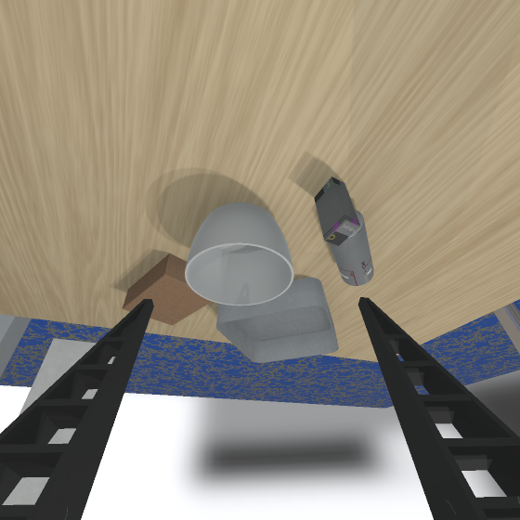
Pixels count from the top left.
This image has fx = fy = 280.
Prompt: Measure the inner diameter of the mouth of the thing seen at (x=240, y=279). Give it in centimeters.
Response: 13.4 centimeters

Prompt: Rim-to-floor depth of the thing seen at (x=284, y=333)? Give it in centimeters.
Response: 5.8 centimeters

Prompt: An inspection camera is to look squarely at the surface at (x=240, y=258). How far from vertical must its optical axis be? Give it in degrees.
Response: 70°

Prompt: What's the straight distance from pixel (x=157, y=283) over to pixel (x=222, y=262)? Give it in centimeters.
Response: 11.0 centimeters

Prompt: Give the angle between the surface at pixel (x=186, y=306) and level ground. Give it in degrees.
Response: 0°

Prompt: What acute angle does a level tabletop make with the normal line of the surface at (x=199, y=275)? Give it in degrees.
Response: 5°

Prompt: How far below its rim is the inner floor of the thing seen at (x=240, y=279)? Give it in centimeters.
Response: 8.7 centimeters

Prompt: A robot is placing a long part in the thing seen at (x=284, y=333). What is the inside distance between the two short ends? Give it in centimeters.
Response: 24.7 centimeters

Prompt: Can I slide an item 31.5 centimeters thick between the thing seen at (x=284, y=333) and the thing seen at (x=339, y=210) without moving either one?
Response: no

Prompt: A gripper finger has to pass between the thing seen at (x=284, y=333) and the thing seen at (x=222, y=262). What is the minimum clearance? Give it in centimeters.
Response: 9.0 centimeters

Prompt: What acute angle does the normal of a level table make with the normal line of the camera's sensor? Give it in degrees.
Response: 51°

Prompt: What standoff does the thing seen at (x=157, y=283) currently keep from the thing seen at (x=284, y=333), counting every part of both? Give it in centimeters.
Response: 4.4 centimeters

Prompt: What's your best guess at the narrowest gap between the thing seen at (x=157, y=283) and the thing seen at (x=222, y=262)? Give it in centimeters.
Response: 5.1 centimeters

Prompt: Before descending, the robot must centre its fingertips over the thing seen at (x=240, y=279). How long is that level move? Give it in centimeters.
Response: 18.7 centimeters

